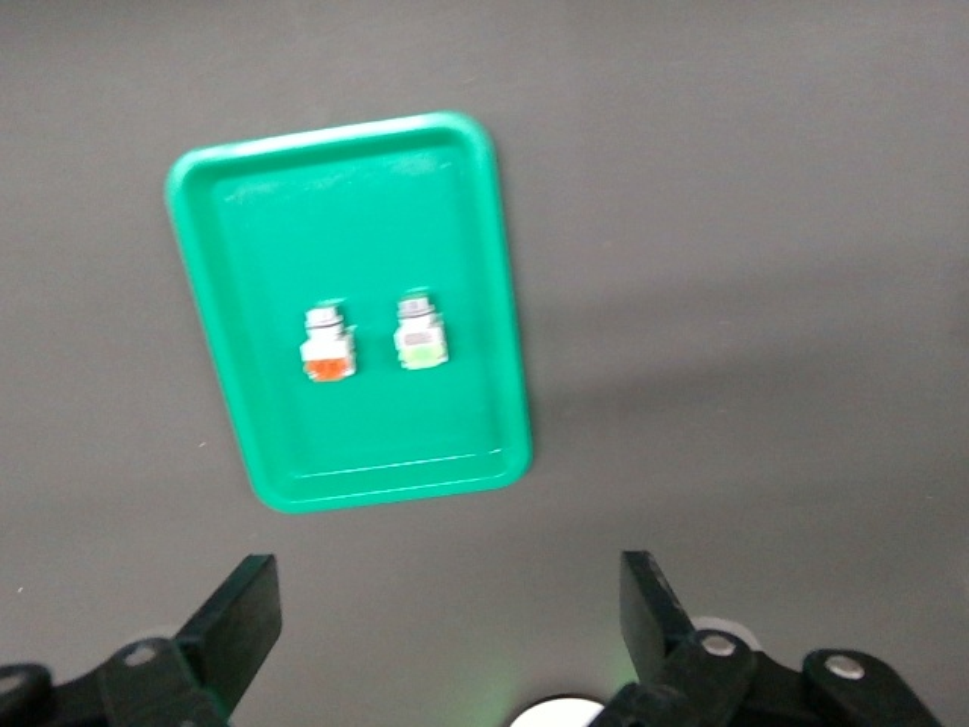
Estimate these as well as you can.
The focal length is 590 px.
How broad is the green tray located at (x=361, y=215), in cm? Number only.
26.9
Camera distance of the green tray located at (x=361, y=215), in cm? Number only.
50.2
